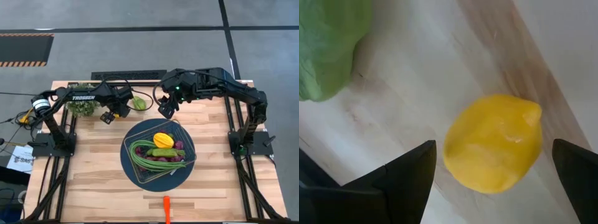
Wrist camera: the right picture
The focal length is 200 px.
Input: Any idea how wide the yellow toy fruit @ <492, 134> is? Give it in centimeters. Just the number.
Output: 5.6
